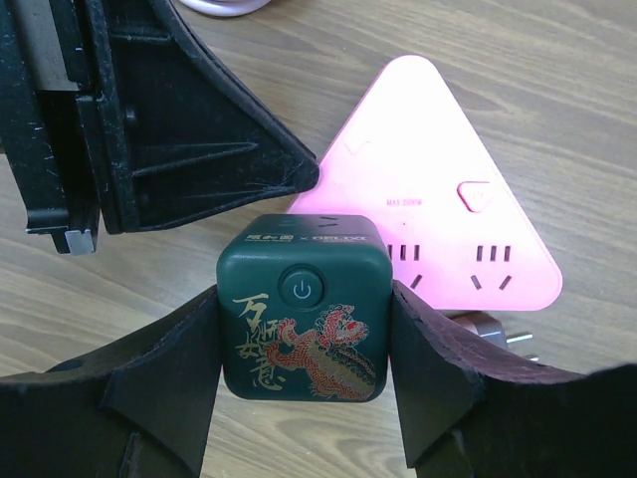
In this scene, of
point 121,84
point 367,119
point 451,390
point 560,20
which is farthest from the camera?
point 560,20

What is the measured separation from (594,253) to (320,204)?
14.5 cm

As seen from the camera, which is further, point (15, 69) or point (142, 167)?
point (142, 167)

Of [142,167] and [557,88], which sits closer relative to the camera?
[142,167]

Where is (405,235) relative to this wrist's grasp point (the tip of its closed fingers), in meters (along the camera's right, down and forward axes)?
(0.043, -0.022, 0.025)

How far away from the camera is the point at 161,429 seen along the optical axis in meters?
0.09

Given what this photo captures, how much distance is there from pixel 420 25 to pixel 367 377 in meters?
0.17

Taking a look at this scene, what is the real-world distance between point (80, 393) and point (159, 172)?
89 mm

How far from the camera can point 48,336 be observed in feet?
0.75

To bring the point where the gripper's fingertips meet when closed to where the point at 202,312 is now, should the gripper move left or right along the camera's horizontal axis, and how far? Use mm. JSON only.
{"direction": "left", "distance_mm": 30}

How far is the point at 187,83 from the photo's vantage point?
121 millimetres

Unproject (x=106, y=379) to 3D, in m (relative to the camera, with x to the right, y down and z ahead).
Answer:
(-0.036, 0.023, 0.066)

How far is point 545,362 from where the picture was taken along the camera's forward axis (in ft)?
0.68

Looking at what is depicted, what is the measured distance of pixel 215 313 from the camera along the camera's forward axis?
0.13 metres

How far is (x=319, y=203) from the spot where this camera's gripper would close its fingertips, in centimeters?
4.3

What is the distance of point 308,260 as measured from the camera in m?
0.12

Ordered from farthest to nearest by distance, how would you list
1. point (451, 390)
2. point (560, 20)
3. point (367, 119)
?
point (560, 20) > point (367, 119) > point (451, 390)

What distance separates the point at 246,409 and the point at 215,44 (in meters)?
0.20

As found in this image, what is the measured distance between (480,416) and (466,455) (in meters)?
0.01

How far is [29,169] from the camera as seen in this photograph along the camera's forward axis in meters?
0.10

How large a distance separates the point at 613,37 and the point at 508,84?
54 millimetres

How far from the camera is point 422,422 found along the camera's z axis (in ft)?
0.31

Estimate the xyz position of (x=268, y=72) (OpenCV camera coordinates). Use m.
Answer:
(-0.028, -0.090, 0.209)

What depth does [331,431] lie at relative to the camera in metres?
0.22

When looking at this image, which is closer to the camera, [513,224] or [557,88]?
[513,224]

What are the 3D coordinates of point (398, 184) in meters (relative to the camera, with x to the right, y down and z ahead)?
(0.034, -0.025, 0.169)

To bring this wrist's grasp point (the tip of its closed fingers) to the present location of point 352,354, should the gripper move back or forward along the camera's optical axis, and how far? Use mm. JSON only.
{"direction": "back", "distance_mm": 20}
